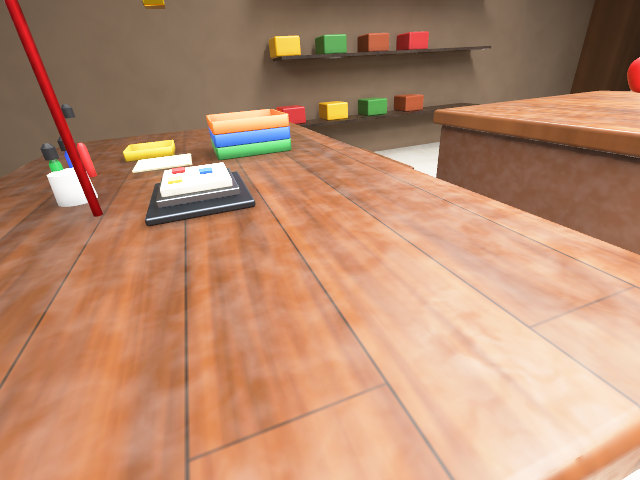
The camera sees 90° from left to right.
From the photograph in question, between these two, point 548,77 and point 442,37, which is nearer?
point 442,37

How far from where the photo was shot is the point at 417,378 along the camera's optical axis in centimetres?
23.9

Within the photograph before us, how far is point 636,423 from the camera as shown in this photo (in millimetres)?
203

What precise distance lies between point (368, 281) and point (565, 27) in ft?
22.093

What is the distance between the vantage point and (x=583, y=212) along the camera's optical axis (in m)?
1.125

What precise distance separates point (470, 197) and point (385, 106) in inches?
155.09

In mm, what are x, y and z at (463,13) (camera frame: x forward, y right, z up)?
(4267, 1897, 2995)

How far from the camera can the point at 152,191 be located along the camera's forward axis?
0.696 meters

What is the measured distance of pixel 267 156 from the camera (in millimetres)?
932

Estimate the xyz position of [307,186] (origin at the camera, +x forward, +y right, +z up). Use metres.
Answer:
(0.662, -0.026, 0.110)

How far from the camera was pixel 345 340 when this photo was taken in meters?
0.278

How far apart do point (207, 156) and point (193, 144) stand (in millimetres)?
254

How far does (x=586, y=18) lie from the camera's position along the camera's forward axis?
4992 mm

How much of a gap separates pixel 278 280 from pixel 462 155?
1.508 meters

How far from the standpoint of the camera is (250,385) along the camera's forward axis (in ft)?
0.797

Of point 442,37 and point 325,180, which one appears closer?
point 325,180

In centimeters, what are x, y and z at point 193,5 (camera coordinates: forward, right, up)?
(324.4, -127.2, 235.8)

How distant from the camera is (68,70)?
3.112 meters

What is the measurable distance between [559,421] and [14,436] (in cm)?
35.9

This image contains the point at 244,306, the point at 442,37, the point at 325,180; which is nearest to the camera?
the point at 244,306

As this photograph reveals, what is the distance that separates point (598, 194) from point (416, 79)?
12.930 feet

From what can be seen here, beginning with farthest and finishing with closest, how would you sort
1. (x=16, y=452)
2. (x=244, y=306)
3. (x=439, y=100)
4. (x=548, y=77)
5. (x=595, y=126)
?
(x=548, y=77) → (x=439, y=100) → (x=595, y=126) → (x=244, y=306) → (x=16, y=452)

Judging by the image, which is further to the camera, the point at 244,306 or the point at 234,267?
the point at 234,267
